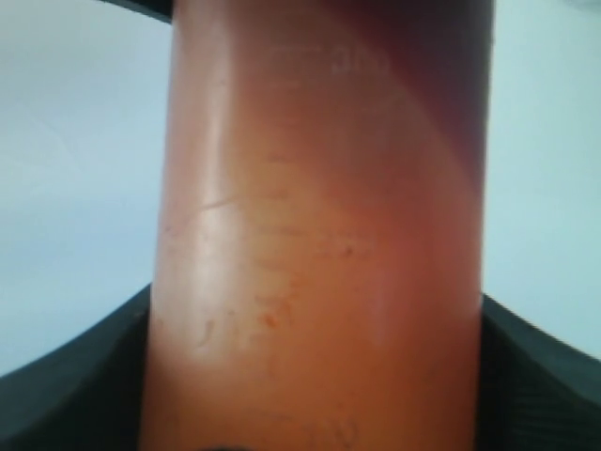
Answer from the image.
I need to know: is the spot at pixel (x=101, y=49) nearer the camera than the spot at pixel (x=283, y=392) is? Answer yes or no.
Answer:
no
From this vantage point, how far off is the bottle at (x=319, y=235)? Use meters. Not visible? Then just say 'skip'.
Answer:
I'd estimate 0.078 meters.
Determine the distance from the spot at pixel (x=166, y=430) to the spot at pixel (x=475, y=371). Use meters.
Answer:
Close to 0.061 meters.
